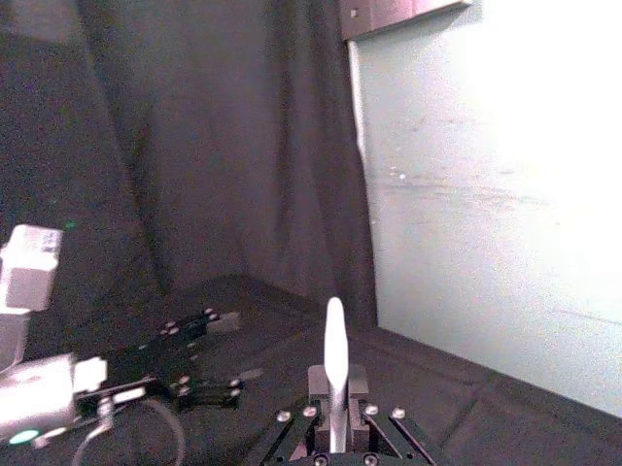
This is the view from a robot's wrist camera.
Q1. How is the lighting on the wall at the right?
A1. It is very bright, and part of the wall looks washed out to white.

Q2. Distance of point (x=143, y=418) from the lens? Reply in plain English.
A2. Looking through the camera, point (x=143, y=418) is about 46 centimeters away.

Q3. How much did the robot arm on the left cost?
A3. The photo can't show its price

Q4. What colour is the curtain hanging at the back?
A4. Black or dark grey

